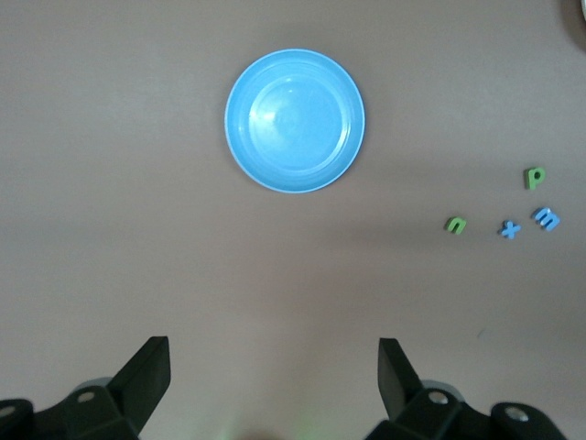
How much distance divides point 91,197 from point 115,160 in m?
0.074

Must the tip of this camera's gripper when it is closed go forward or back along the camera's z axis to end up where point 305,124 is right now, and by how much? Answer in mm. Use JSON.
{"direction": "forward", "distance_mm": 359}

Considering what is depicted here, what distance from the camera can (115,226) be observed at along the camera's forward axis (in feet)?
1.869

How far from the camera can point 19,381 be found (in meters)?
0.643

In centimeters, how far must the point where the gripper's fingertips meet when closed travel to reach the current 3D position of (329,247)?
41.8

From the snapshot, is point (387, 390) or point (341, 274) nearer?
point (387, 390)

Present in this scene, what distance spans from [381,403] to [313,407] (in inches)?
4.93

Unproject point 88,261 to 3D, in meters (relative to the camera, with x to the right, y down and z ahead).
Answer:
(-0.344, 0.063, 0.585)

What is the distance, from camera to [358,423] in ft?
2.171

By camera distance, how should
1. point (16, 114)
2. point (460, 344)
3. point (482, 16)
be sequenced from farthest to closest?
point (460, 344), point (16, 114), point (482, 16)

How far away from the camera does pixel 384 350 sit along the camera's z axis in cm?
14.2

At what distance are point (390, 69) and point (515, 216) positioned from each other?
0.306 m

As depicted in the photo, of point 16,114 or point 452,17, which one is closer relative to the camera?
point 452,17

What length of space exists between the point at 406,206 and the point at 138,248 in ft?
1.433

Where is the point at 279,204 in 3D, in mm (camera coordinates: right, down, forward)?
(-25, -30, 560)

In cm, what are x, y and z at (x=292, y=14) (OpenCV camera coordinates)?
(-0.5, -29.3, 49.3)

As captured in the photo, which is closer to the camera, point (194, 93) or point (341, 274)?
point (194, 93)

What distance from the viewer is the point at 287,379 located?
0.639 metres

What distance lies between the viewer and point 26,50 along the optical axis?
50.5cm

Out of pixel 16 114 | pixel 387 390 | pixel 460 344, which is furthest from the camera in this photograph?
pixel 460 344

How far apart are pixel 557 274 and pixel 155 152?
2.234 feet

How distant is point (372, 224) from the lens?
22.31 inches

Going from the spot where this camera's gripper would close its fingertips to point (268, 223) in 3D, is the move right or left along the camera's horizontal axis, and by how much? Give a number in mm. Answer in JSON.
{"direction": "left", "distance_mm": 33}

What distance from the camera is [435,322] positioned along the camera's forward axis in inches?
23.96

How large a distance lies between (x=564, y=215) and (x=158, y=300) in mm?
679

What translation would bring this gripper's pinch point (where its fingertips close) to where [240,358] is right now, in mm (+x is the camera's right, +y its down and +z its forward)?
(-88, 177, 464)

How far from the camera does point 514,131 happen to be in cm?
53.1
